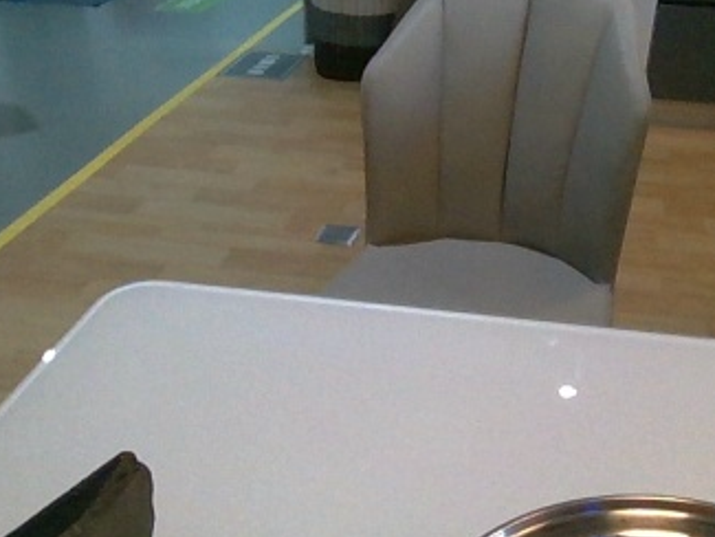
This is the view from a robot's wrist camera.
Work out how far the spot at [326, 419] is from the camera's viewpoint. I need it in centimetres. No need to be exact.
68 cm, roughly.
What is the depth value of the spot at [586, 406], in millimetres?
Estimated at 692 mm.
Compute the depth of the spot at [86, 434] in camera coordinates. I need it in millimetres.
Looks like 669 mm.
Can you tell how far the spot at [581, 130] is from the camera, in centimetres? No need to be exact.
That's 139 cm.
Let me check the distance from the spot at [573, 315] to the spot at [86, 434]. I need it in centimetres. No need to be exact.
Approximately 88 cm.
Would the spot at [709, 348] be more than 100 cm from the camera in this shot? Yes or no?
no
